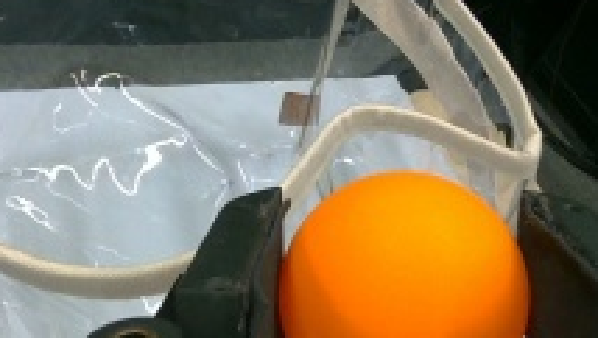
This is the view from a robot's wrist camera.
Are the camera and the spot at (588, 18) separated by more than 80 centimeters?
Yes
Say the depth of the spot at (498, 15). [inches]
It's 55.3 inches away.
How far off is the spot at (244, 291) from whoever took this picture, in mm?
Around 71 millimeters.
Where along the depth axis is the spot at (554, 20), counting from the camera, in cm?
I'd say 140.7 centimeters.
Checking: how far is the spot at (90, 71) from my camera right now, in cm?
Maybe 43.5 centimeters.
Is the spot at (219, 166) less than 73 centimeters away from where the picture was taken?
Yes
